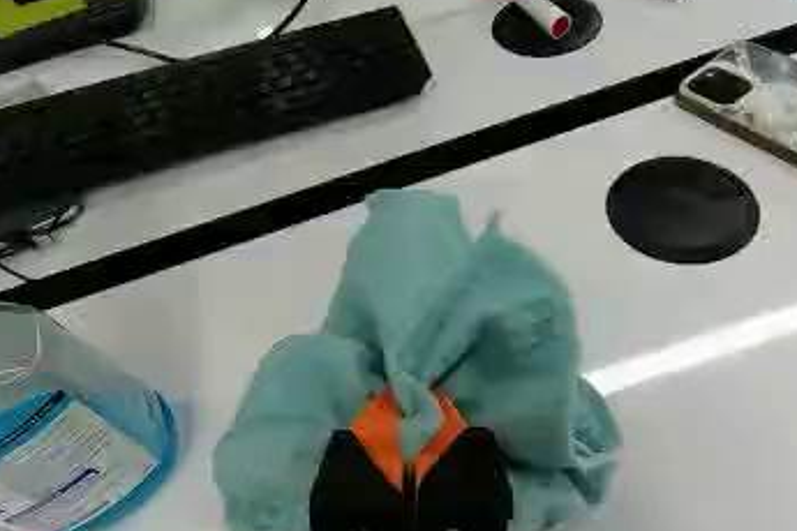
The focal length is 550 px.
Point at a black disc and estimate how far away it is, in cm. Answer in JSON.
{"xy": [678, 206], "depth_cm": 35.2}
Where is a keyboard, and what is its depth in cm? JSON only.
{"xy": [72, 141], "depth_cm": 43.0}
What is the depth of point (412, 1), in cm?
51.6
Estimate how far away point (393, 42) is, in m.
0.446
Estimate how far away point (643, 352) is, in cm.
30.7
